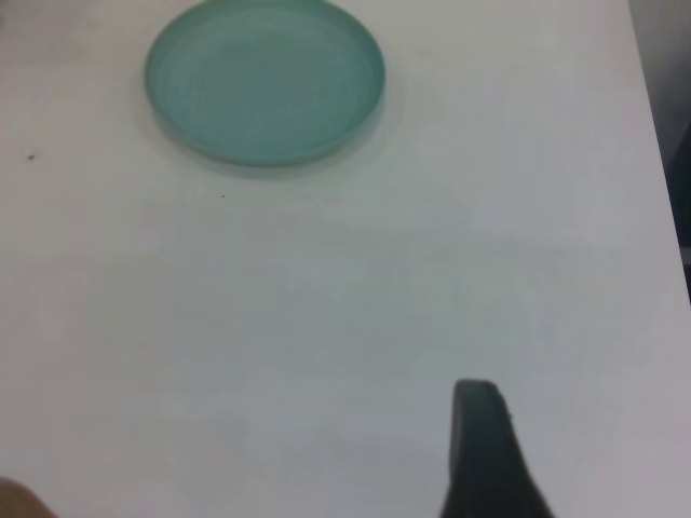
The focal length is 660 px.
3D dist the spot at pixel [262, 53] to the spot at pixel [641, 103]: 0.348 metres
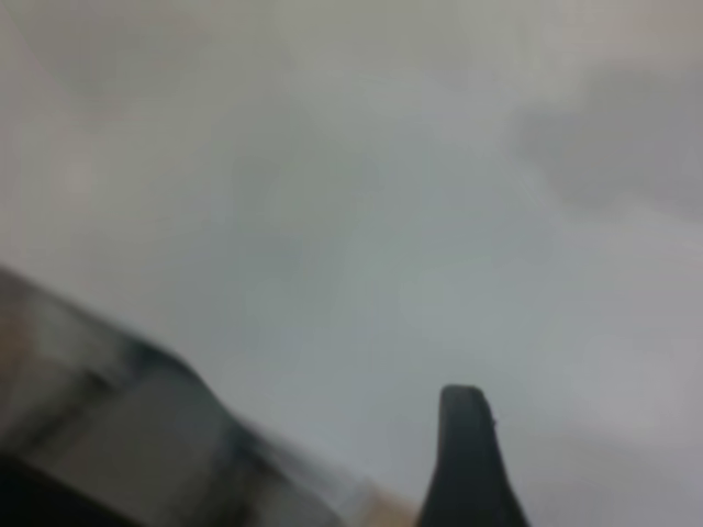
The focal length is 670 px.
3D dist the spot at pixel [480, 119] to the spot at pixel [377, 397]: 0.148 metres
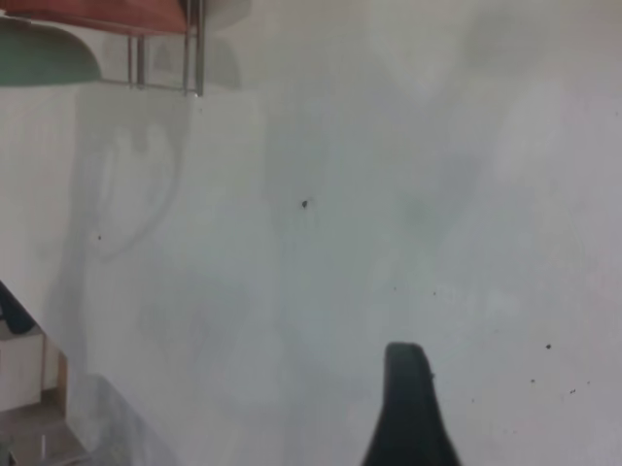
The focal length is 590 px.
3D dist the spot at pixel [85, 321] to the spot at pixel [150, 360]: 0.128 metres
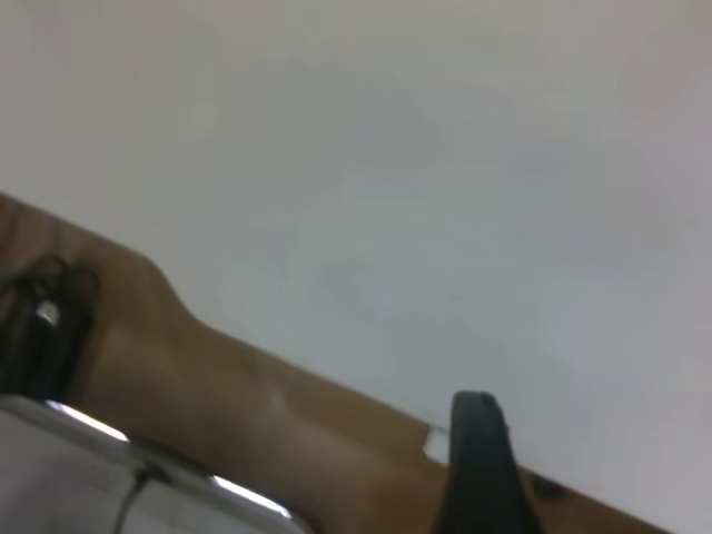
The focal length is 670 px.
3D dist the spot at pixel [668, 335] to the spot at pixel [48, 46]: 0.446 metres
